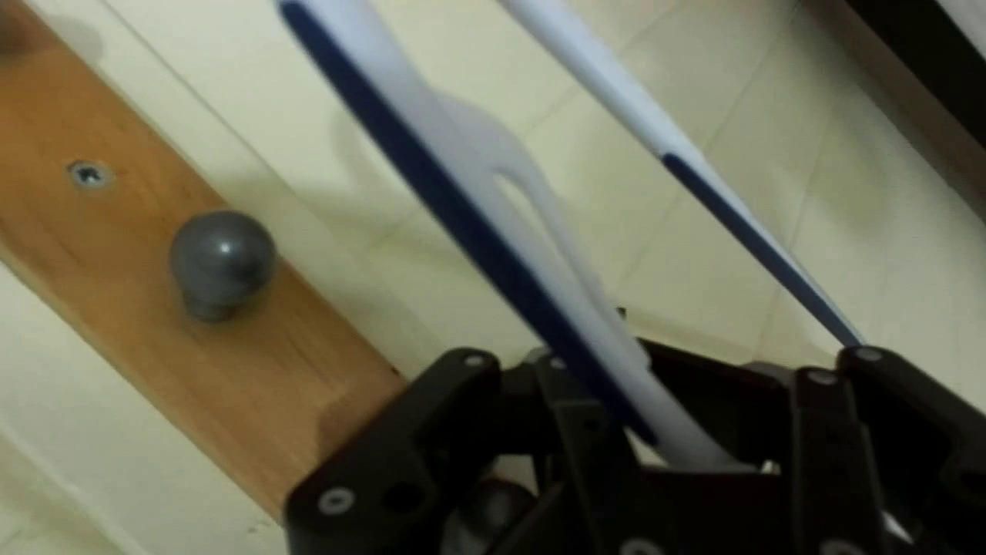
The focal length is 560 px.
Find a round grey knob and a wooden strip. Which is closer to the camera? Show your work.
Round grey knob: at (224, 253), depth ~ 11.3 cm
Wooden strip: at (268, 382), depth ~ 13.4 cm
Compare the depths: 11.3 < 13.4
Answer: round grey knob
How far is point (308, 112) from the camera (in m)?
0.227
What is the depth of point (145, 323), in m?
0.128
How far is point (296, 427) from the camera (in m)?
0.133
